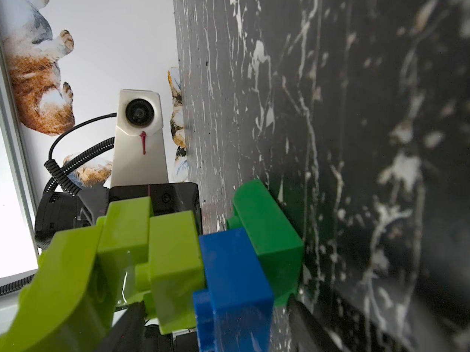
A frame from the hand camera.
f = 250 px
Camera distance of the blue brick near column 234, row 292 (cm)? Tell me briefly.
It's 8.1 cm away.

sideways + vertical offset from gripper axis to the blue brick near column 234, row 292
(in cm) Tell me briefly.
That's 0.5 cm to the right and 1.9 cm up.

